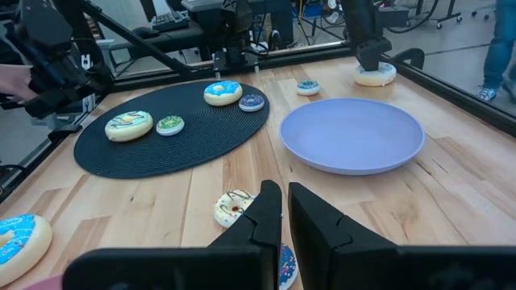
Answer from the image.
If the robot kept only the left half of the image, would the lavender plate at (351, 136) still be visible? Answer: no
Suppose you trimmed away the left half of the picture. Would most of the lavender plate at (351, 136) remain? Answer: yes
